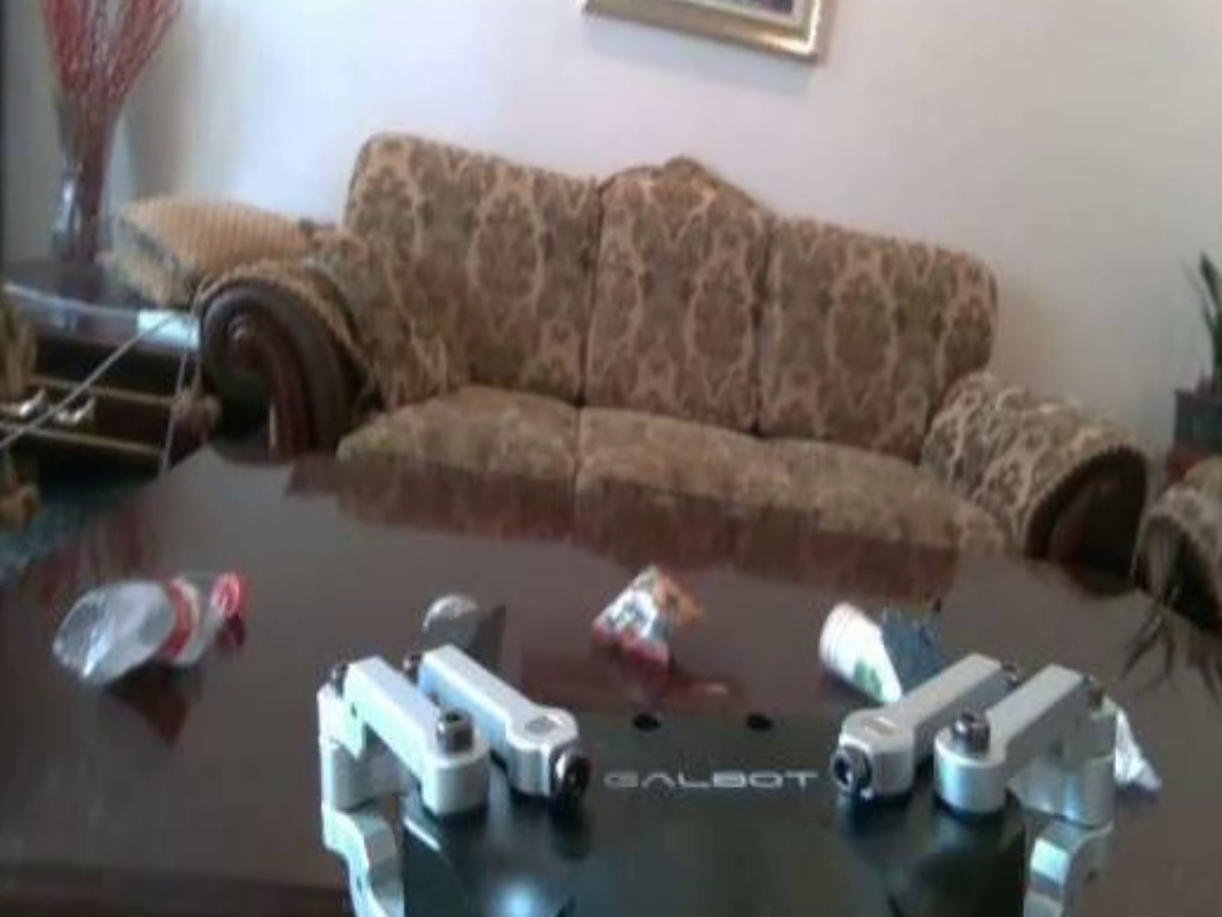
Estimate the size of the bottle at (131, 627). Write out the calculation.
Physical span ≈ 18.6 cm
Edges: (52, 646), (245, 602)
Span in the image = sqrt((245 - 52)^2 + (646 - 602)^2) = 198 px
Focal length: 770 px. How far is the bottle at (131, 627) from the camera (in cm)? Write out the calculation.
Depth = focal length * physical span / span in the image = 770 * 18.6 / 198 = 72.3 cm
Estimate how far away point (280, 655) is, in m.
0.784
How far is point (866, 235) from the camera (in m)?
2.501
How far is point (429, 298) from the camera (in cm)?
227.9
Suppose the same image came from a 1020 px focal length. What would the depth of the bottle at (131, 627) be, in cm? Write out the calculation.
Depth = focal length * physical span / span in the image = 1020 * 18.6 / 198 = 95.8 cm
